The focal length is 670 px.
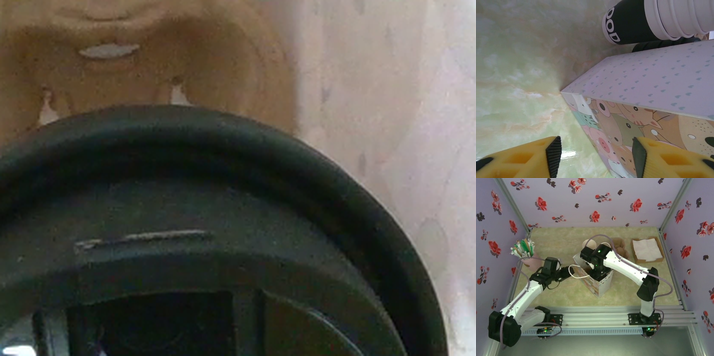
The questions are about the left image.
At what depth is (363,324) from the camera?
82 mm

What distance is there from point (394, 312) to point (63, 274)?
5.3 centimetres

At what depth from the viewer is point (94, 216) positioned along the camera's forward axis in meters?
0.081

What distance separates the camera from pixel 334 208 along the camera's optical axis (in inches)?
3.83

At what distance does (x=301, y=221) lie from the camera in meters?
0.093

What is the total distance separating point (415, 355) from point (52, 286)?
59mm

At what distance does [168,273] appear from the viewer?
2.89 inches

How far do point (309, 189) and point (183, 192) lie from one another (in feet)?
0.062

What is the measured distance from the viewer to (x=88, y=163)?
0.290 feet

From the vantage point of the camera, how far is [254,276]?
7.6cm

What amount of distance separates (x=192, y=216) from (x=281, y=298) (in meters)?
0.014

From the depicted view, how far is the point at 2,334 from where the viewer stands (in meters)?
0.073

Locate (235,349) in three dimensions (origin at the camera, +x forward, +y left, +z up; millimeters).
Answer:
(82, 1, -21)

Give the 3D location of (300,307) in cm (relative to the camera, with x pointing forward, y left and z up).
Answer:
(7.9, -0.7, -1.5)

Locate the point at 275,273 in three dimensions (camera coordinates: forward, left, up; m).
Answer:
(0.077, -0.004, -0.011)

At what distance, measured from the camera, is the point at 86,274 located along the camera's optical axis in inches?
2.83
